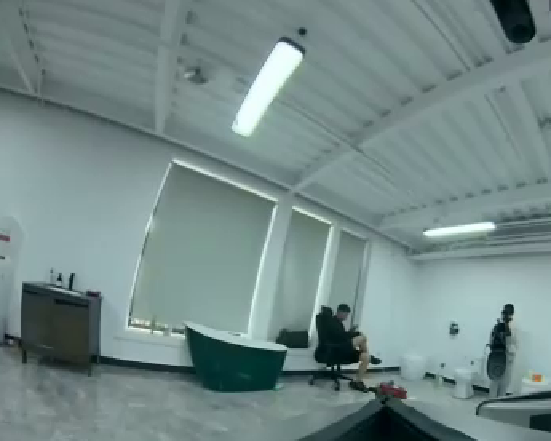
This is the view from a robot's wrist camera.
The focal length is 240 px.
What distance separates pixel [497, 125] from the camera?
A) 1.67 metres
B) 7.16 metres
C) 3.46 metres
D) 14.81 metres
A

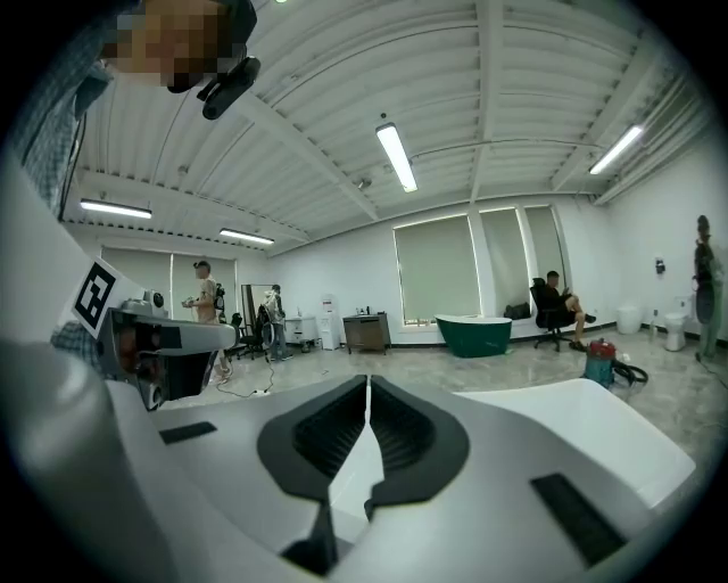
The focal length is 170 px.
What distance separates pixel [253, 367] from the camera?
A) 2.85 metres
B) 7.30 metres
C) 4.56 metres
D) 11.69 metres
A

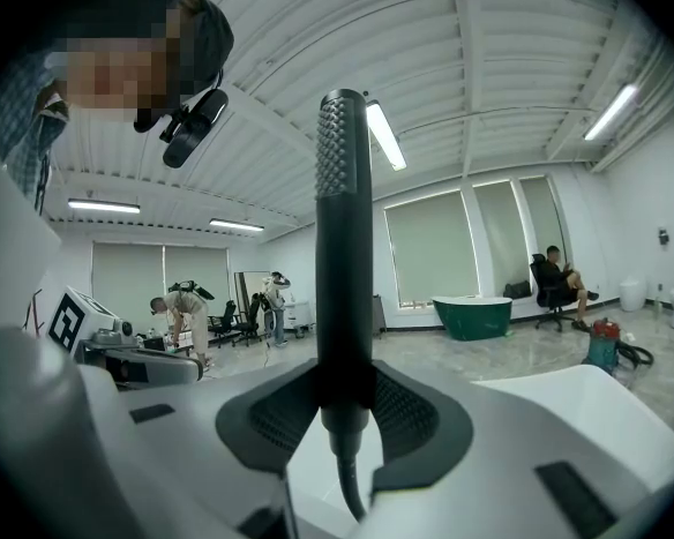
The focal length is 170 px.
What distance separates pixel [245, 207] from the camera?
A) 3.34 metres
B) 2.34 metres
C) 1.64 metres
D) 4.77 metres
A

